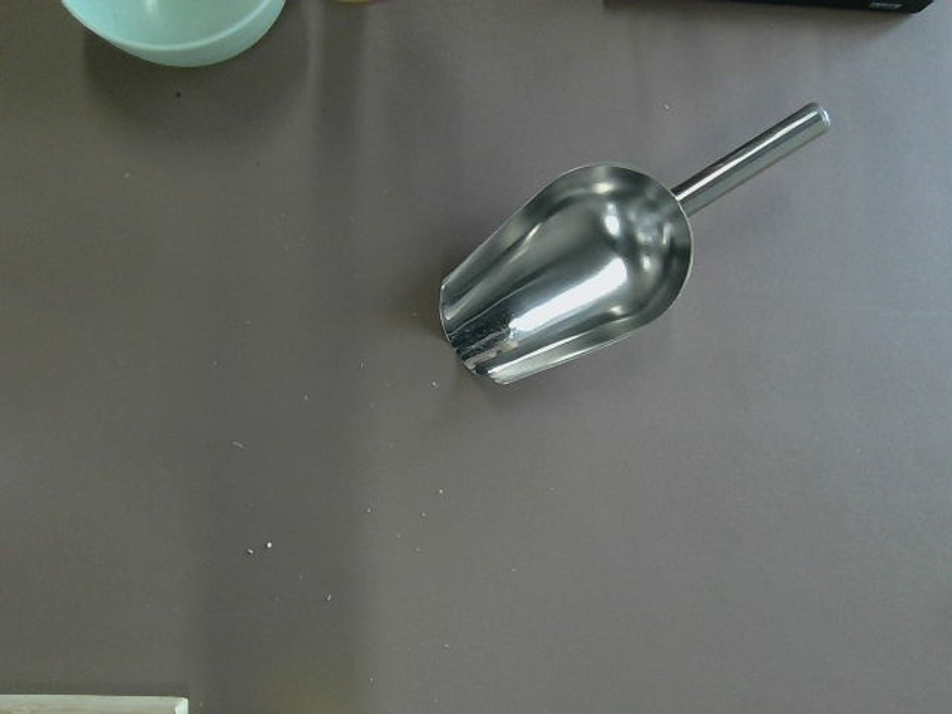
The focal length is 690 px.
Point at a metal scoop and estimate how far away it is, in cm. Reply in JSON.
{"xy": [573, 289], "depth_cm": 39.1}
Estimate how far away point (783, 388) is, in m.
0.417
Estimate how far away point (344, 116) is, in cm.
42.2
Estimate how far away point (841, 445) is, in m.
0.415
